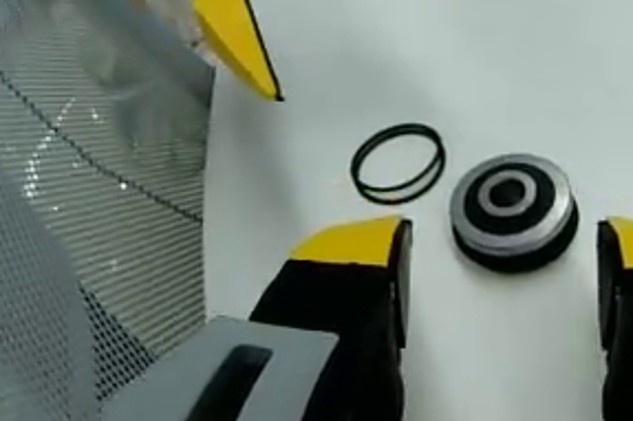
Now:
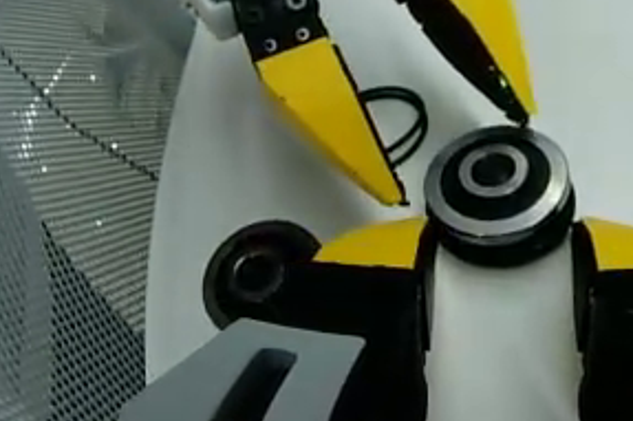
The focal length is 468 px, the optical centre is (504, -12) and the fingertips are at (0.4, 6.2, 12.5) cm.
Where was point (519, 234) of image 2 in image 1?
[530, 246]
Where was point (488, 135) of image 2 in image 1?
[502, 163]
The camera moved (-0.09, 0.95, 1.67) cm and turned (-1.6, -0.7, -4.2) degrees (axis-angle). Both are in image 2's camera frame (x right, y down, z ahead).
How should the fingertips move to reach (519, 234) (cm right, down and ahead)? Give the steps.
In image 1: (530, 246)
Lens distortion: too large to triangulate
Estimated depth ≈ 10.7 cm
Right of the camera ≈ 0.4 cm
Down from the camera ≈ 6.2 cm
Offset = (right, down, depth) − fingertips = (0.4, 6.2, 10.7) − (0.4, 6.2, 12.5) = (0.0, 0.0, -1.8) cm
Between the fingers? yes
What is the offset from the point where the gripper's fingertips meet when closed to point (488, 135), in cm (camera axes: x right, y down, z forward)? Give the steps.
In image 1: (502, 163)
Lens distortion: too large to triangulate
Estimated depth ≈ 13.3 cm
Right of the camera = (x − centre x) × depth ÷ focal length = (488 − 504) × 13.3 ÷ 468 = -0.5 cm
Down from the camera = (y − centre y) × depth ÷ focal length = (135 − (-12)) × 13.3 ÷ 468 = 4.2 cm
Offset = (right, down, depth) − fingertips = (-0.5, 4.2, 13.3) − (0.4, 6.2, 12.5) = (-0.9, -2.0, 0.8) cm
Between the fingers? no
